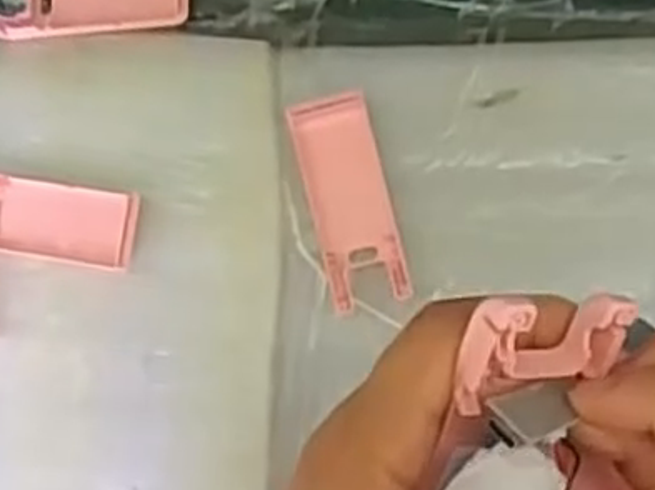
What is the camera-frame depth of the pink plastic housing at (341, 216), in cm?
55.6
